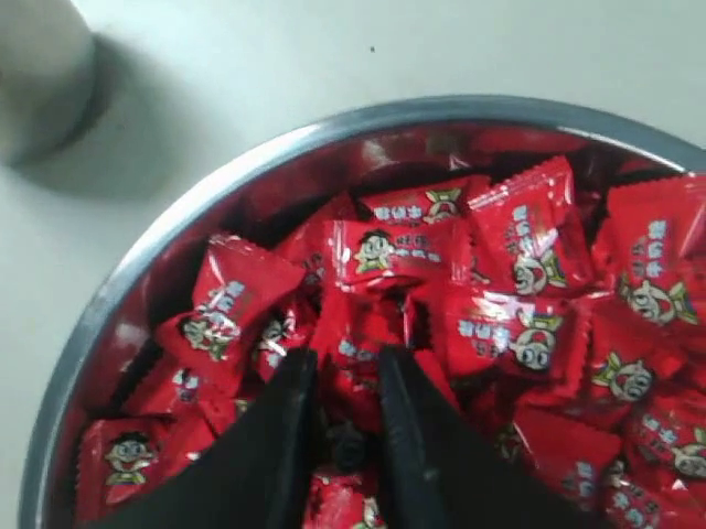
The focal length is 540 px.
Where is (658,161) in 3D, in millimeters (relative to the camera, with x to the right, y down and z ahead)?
(76, -20, 136)

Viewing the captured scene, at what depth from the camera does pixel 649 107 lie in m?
0.17

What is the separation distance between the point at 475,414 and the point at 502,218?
0.06 metres

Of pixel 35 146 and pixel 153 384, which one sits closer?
pixel 153 384

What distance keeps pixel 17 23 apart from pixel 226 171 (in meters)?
0.07

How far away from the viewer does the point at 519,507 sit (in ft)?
0.21

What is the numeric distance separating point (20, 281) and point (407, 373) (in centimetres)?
17.1

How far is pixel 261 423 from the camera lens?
0.08 meters

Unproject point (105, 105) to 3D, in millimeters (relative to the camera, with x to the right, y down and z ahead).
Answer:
(-95, -53, 212)

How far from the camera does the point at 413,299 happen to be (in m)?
0.15

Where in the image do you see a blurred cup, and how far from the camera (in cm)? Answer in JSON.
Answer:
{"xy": [38, 65], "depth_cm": 16.3}

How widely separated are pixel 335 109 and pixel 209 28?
0.203 ft

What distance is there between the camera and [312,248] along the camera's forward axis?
170 millimetres

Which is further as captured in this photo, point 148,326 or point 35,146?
point 35,146

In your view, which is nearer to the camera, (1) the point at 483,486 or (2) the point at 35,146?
(1) the point at 483,486

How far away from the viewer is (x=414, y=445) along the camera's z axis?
0.09 meters

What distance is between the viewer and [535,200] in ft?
0.50

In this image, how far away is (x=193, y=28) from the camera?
21.1 centimetres
